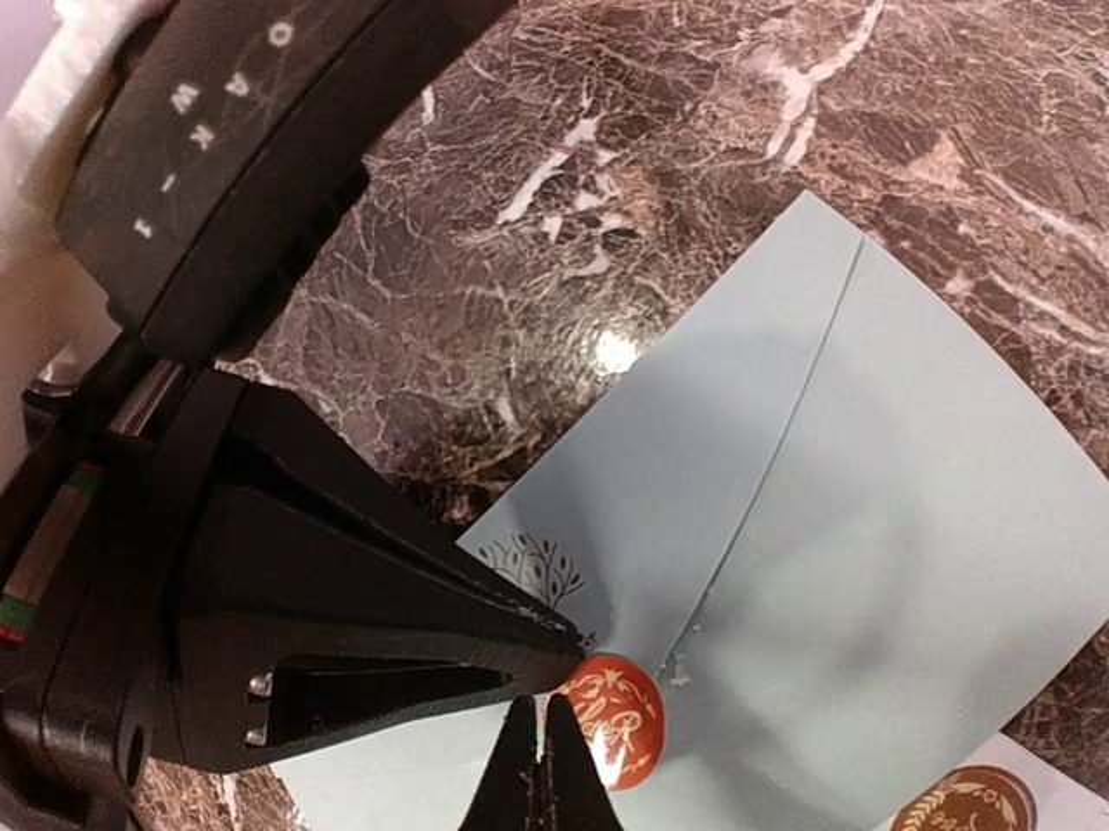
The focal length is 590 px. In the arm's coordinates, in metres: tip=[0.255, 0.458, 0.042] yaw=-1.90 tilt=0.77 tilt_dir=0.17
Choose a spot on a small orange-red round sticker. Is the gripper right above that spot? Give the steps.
Small orange-red round sticker: pixel (614, 696)
Going straight down, the gripper lands at: (597, 683)
Offset right in the image: about 0.006 m
Offset up in the image: about -0.001 m
Image right, in the arm's axes = (cos(yaw), sin(yaw)) = (cos(-1.90), sin(-1.90)) = (-0.323, -0.946)
Image up, in the arm's axes = (-sin(yaw), cos(yaw)) = (0.946, -0.323)
Move = offset right * image right + offset up * image up = 0.006 * (-0.323, -0.946) + (-0.001) * (0.946, -0.323) = (-0.003, -0.005) m
Target = tip + move = (0.255, 0.458) + (-0.003, -0.005) = (0.252, 0.453) m
Length of the move = sqrt((-0.003)^2 + (-0.005)^2) = 0.006 m
Lined up (within 0.02 m)? 0.006 < 0.02, so yes
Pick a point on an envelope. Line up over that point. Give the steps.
Envelope: pixel (818, 515)
Going straight down, the gripper lands at: (597, 683)
Offset right in the image: about 0.047 m
Offset up in the image: about 0.034 m
Image right, in the arm's axes = (cos(yaw), sin(yaw)) = (cos(-1.90), sin(-1.90)) = (-0.323, -0.946)
Image up, in the arm's axes = (-sin(yaw), cos(yaw)) = (0.946, -0.323)
Move = offset right * image right + offset up * image up = 0.047 * (-0.323, -0.946) + 0.034 * (0.946, -0.323) = (0.017, -0.055) m
Target = tip + move = (0.255, 0.458) + (0.017, -0.055) = (0.272, 0.403) m
Length of the move = sqrt(0.017^2 + (-0.055)^2) = 0.058 m
Lined up before moving (within 0.02 m)? 0.058 >= 0.02, so no
